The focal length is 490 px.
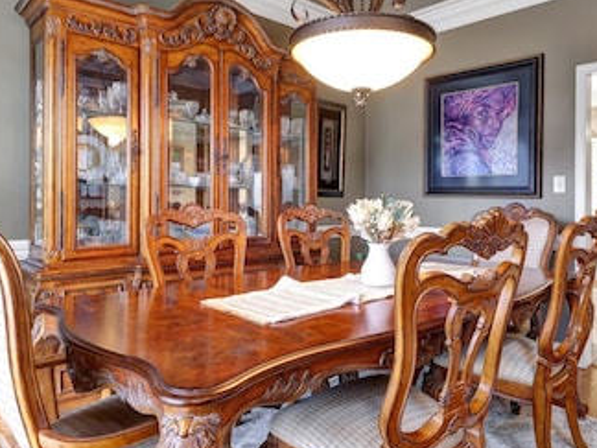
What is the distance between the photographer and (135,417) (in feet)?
4.51

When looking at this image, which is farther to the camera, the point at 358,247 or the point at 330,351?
the point at 358,247

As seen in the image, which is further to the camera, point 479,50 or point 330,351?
point 479,50

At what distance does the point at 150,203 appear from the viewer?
2630 mm

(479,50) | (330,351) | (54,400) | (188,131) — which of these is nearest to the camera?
(330,351)

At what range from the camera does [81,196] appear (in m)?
2.45

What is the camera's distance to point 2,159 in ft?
8.25

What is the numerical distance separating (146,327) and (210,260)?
0.96 metres

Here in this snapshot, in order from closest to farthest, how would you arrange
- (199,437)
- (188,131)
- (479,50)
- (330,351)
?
(199,437) → (330,351) → (188,131) → (479,50)

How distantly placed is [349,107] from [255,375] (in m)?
3.48

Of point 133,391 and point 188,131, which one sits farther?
point 188,131

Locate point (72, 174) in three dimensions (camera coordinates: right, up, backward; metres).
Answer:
(-1.09, 0.25, -2.40)

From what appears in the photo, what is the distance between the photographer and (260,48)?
3.08 m

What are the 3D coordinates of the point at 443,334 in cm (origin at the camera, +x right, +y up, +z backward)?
(44, -33, -148)

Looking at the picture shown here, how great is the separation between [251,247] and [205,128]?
784 mm

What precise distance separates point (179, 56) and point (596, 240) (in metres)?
2.23

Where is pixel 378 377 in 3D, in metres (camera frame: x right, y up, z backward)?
(0.29, -0.55, -1.78)

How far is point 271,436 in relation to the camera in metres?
1.50

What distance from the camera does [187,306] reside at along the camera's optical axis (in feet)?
5.46

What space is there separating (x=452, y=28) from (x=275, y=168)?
1.92 m

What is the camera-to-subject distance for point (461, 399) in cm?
131

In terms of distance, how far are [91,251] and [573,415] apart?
7.59 feet

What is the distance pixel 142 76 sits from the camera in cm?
258
